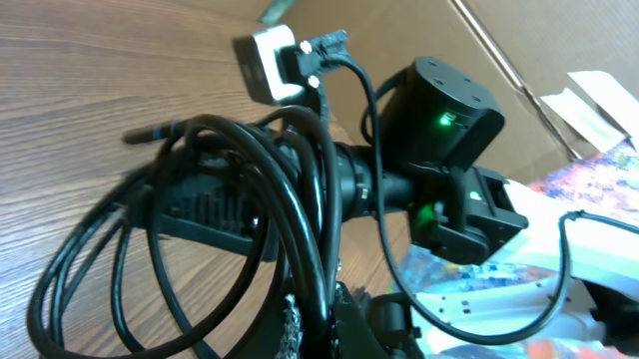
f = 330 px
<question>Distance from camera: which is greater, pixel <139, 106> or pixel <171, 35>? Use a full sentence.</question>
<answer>Checking pixel <139, 106> against pixel <171, 35>, the farther from the camera turns out to be pixel <171, 35>.</answer>
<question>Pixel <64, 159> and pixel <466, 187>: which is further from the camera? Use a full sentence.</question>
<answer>Between pixel <466, 187> and pixel <64, 159>, the one that lies farther from the camera is pixel <64, 159>.</answer>
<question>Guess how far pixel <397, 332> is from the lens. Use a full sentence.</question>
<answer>The range from the camera to pixel <397, 332> is 40.0 centimetres.</answer>
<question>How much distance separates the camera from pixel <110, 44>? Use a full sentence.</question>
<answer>Looking through the camera, pixel <110, 44> is about 52.6 centimetres away.</answer>
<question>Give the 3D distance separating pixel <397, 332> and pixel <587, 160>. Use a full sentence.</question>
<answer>The real-world distance between pixel <397, 332> and pixel <587, 160> is approximately 65.7 centimetres.</answer>
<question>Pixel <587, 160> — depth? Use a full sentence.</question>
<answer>The estimated depth of pixel <587, 160> from the camera is 73.4 centimetres.</answer>
